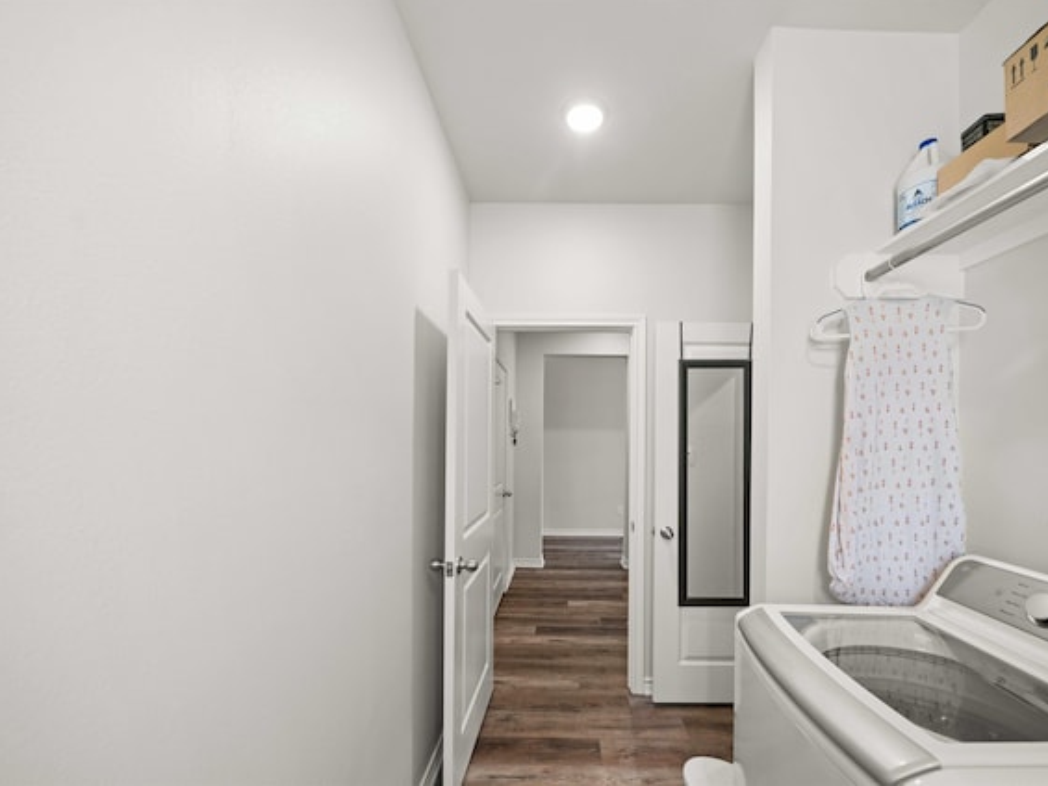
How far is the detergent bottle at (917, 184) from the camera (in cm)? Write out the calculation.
Edges: (939, 149), (894, 227)
True span: about 23.7 cm
Span in the image = sqrt((939 - 894)^2 + (227 - 149)^2) = 90 px
Focal length: about 590 px
Depth = focal length * true span / span in the image = 590 * 23.7 / 90 = 155.4 cm
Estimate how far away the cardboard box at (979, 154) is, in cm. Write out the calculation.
Edges: (940, 194), (1016, 142)
True span: about 20.2 cm
Span in the image = sqrt((1016 - 940)^2 + (194 - 142)^2) = 92 px
Depth = focal length * true span / span in the image = 590 * 20.2 / 92 = 129.5 cm
